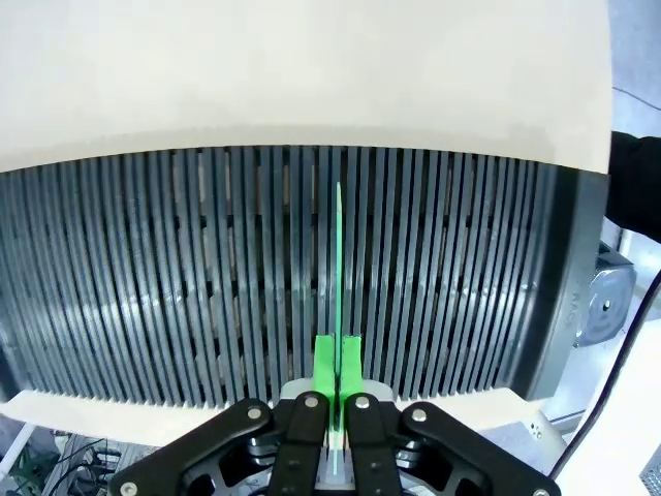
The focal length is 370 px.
* **viewer distance to the spot at <573, 118>:** 22.2 centimetres
* **viewer distance to the spot at <259, 350>:** 23.0 centimetres
* **viewer distance to the spot at <568, 386>:** 153.4 centimetres
* **viewer distance to the spot at <235, 121>:** 20.5 centimetres
* **viewer distance to the spot at <571, 367>:** 148.5 centimetres
* **viewer distance to the spot at <628, 94>:** 106.3 centimetres
* **camera depth of the spot at <380, 95>:** 20.8 centimetres
* **est. distance the spot at <259, 350> to the spot at <235, 121>:** 14.4 centimetres
